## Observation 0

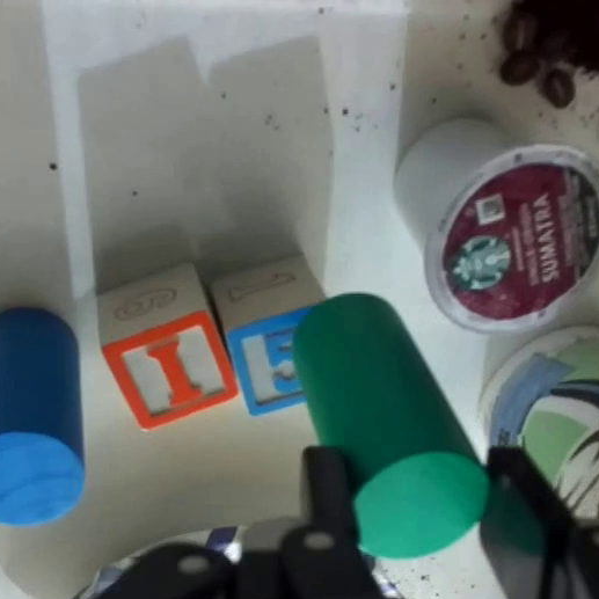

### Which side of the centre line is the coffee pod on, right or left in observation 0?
Right

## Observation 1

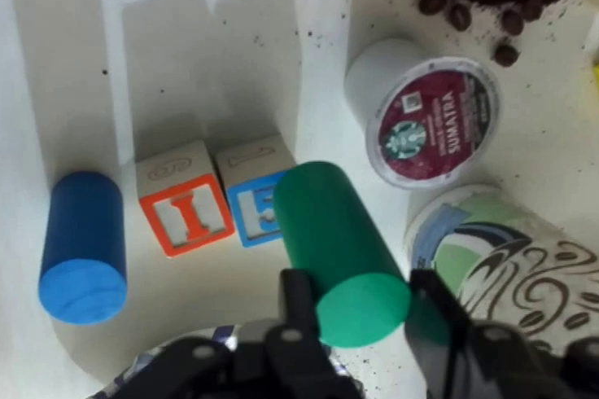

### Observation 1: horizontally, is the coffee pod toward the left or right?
Right

